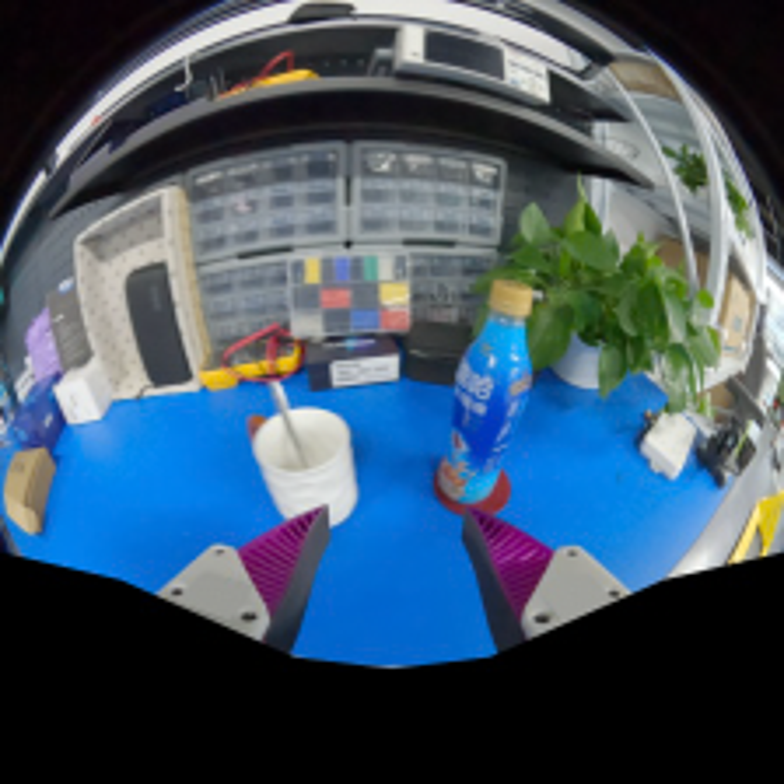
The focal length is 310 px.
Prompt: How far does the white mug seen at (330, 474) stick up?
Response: 9.7cm

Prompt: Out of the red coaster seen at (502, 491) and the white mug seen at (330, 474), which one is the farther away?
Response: the red coaster

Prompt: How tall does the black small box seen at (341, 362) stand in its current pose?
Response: 5.0cm

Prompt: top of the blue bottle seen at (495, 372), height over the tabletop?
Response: 22.1cm

